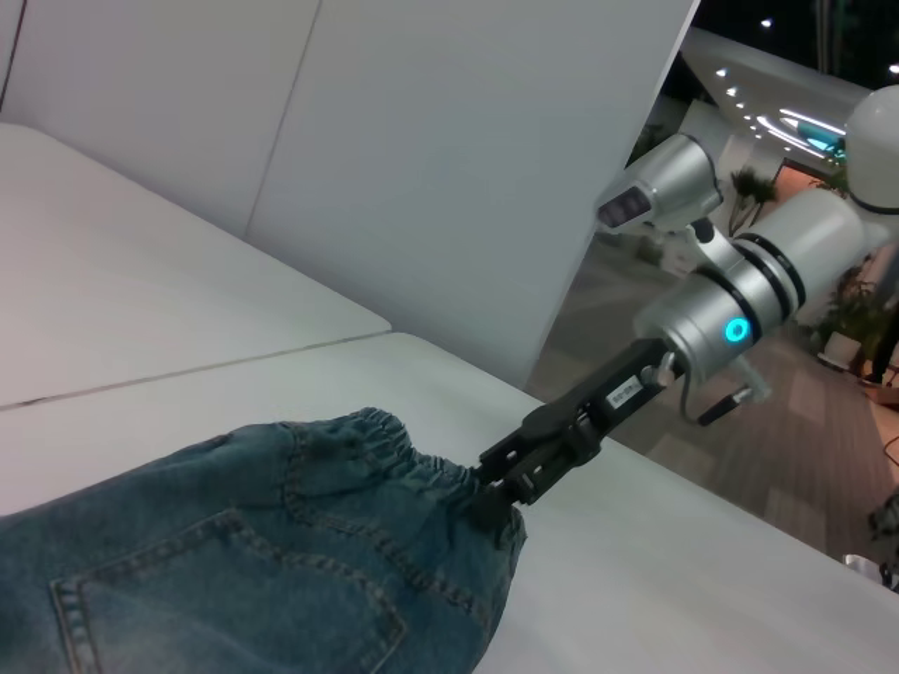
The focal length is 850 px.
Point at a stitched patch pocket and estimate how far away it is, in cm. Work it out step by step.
Pixel: (211, 600)
Edges: (52, 591), (381, 591)
Size in the image = 381 - 52 = 329 px
Physical size ~ 13.8 cm
Distance from the camera = focal length * physical size / size in the image = 850 * 13.8 / 329 = 35.7 cm
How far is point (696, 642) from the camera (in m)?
0.521
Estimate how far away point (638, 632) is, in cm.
50.7
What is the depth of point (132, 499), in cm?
39.4
